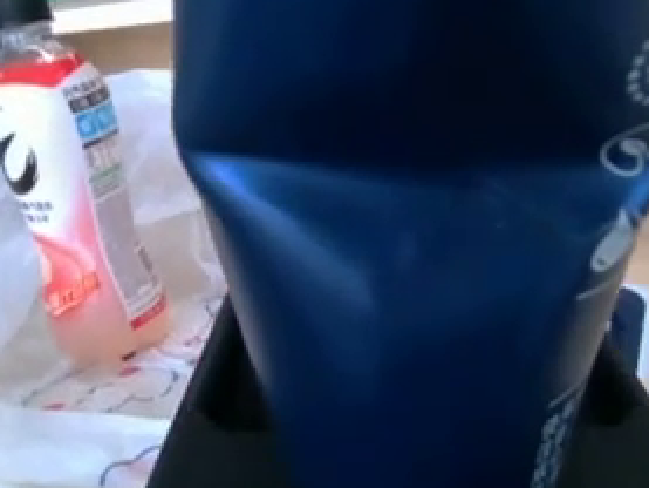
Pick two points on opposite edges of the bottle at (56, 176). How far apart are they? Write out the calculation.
Physical span ≈ 6.1 cm
Edge pixels: (10, 189), (121, 159)
Span in the image = sqrt((121 - 10)^2 + (189 - 159)^2) = 115 px
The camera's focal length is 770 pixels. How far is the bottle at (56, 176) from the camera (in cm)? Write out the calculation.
Distance from the camera = focal length * physical span / span in the image = 770 * 6.1 / 115 = 40.8 cm
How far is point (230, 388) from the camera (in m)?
0.087
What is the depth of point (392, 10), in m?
0.045
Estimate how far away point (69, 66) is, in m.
0.408
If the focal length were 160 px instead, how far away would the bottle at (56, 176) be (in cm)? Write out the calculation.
Distance from the camera = focal length * physical span / span in the image = 160 * 6.1 / 115 = 8.5 cm
